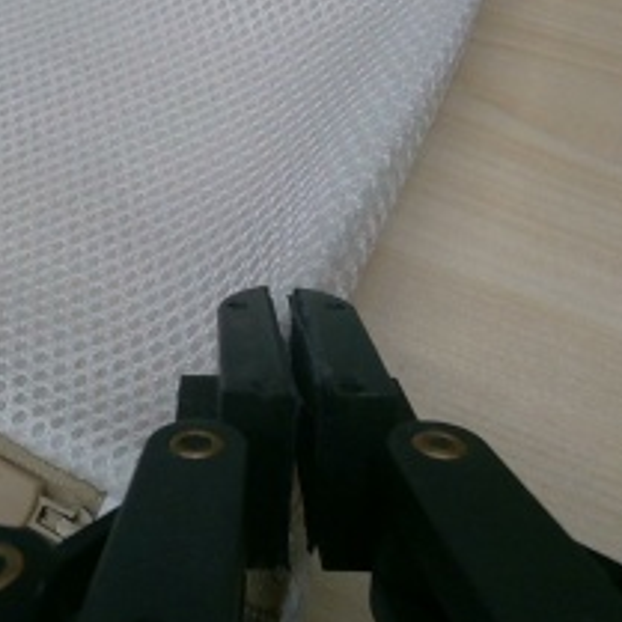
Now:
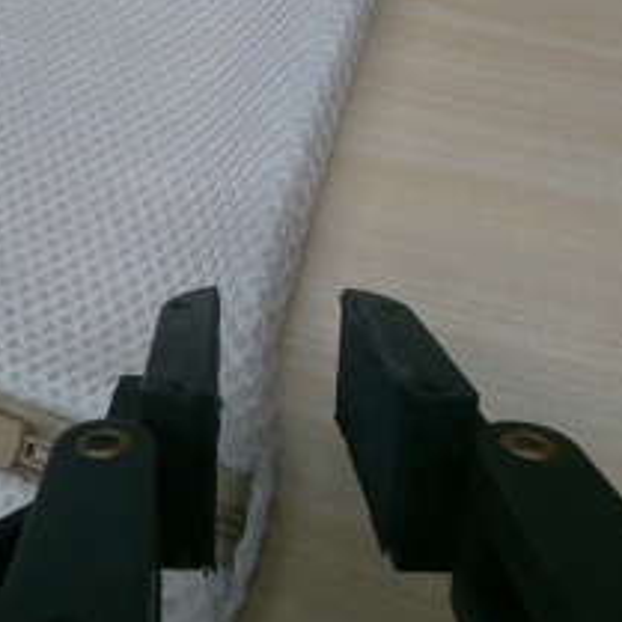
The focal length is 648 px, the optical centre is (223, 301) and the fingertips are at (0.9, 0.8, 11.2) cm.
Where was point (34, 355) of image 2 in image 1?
[59, 408]
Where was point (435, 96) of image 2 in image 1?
[491, 207]
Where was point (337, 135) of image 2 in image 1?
[392, 224]
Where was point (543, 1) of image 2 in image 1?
[604, 126]
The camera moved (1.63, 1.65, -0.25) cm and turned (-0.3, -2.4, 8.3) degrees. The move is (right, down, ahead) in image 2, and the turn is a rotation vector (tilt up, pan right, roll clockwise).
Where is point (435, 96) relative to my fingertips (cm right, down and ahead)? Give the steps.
In image 1: (491, 207)
Lens distortion: small
Corrected for the turn = (491, 207) rotated by (0.3, 2.4, -8.3) degrees = (506, 161)
Disparity in x = 506 − 435 = 71 px
Pixels from centre = 506 − 223 = 283 px
Depth = (focal length × move right − pixels from centre × move ahead) ÷ disparity = (648 × 1.63 − 283 × (-0.25)) ÷ 71 = (1056.24 − (-70.75)) ÷ 71 = 1126.99 ÷ 71 = 15.9 cm
Right of the camera = (x − centre x) × depth ÷ focal length = (435 − 223) × 15.9 ÷ 648 = 5.2 cm
Down from the camera = (y − centre y) × depth ÷ focal length = (96 − 301) × 15.9 ÷ 648 = -5.0 cm
Offset = (right, down, depth) − fingertips = (5.2, -5.0, 15.9) − (0.9, 0.8, 11.2) = (4.3, -5.8, 4.7) cm
Between the fingers? no
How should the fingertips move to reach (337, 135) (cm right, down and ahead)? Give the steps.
In image 1: (392, 224)
Lens distortion: small
Corrected for the turn = (392, 224) rotated by (0.3, 2.4, -8.3) degrees = (408, 194)
Disparity in x = 408 − 337 = 71 px
Pixels from centre = 408 − 223 = 185 px
Depth = (focal length × move right − pixels from centre × move ahead) ÷ disparity = (648 × 1.63 − 185 × (-0.25)) ÷ 71 = (1056.24 − (-46.25)) ÷ 71 = 1102.49 ÷ 71 = 15.5 cm
Right of the camera = (x − centre x) × depth ÷ focal length = (337 − 223) × 15.5 ÷ 648 = 2.7 cm
Down from the camera = (y − centre y) × depth ÷ focal length = (135 − 301) × 15.5 ÷ 648 = -4.0 cm
Offset = (right, down, depth) − fingertips = (2.7, -4.0, 15.5) − (0.9, 0.8, 11.2) = (1.8, -4.8, 4.3) cm
Between the fingers? no
